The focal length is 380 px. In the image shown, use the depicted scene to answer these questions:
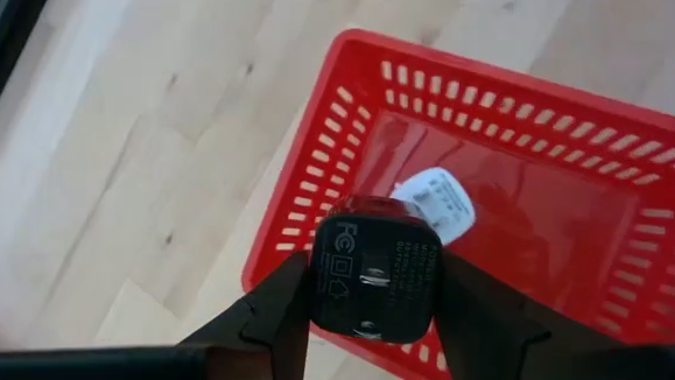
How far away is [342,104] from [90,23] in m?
0.205

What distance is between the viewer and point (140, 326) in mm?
225

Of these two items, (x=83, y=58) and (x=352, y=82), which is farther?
(x=83, y=58)

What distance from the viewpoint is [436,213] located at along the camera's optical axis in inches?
6.03

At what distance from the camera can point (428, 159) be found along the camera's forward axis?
0.191m

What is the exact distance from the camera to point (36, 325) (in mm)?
244

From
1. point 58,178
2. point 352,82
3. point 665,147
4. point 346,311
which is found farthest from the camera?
point 58,178

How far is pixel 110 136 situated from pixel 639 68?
29.3 centimetres

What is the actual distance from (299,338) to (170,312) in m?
0.173

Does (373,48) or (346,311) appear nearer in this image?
(346,311)

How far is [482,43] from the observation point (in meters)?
0.190

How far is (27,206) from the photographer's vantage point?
254mm

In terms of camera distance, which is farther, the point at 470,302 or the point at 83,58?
the point at 83,58

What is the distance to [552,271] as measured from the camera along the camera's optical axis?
17.4 centimetres

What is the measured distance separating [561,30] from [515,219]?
0.305 ft

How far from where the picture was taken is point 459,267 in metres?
0.091

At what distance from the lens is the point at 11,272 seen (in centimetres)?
25.3

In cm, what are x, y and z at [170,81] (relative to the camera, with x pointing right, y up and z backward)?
(-10.4, 6.8, -23.3)

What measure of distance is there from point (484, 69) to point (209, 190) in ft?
0.524

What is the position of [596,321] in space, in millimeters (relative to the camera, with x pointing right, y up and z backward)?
(116, -59, -169)

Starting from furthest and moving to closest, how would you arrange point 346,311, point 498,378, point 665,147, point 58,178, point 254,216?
point 58,178, point 254,216, point 665,147, point 346,311, point 498,378

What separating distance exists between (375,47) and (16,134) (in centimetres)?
26.8

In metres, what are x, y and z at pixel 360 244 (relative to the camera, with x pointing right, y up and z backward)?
(0.006, -0.013, -0.093)
